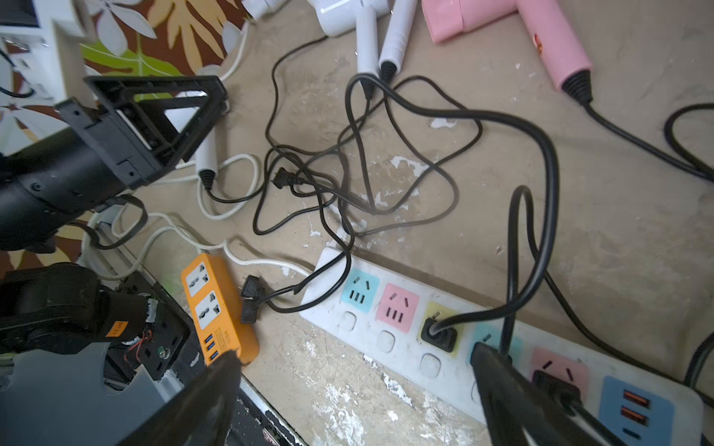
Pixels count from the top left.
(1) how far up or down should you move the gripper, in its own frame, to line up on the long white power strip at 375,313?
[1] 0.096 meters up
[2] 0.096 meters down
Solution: 2
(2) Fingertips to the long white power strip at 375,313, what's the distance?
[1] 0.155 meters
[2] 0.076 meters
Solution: 1
